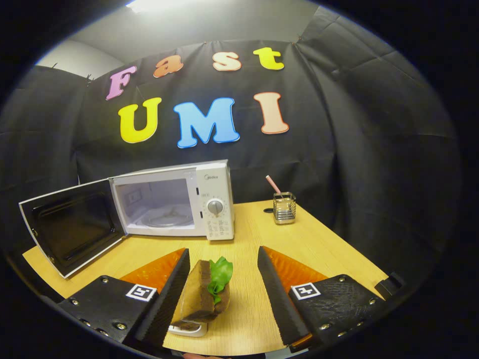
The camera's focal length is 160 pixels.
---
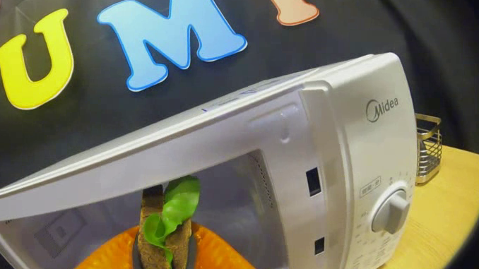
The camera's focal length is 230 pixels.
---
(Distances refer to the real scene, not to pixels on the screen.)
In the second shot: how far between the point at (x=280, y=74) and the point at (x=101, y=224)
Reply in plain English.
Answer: Roughly 54.4 cm in a straight line.
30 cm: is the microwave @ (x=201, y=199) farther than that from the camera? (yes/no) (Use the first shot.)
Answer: Yes
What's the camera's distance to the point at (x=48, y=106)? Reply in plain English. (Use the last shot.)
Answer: It's about 45.3 cm away.
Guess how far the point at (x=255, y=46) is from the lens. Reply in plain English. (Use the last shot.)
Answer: The camera is 55.1 cm from the point at (x=255, y=46).
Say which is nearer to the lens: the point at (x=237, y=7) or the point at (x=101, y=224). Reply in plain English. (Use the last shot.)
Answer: The point at (x=101, y=224), it seems.
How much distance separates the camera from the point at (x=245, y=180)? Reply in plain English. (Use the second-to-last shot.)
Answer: I'd say 84.2 cm.
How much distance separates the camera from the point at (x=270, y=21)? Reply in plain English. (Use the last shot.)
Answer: Estimated at 55.2 cm.
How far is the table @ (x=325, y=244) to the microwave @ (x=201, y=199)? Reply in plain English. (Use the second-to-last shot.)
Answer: 35.1 cm
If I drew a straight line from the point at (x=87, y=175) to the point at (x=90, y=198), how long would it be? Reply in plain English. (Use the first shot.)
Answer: I'd say 80.5 cm.
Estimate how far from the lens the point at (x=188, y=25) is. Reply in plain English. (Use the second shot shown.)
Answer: Looks like 51.2 cm.
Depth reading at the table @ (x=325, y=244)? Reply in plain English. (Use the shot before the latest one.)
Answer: It's about 34.7 cm away.
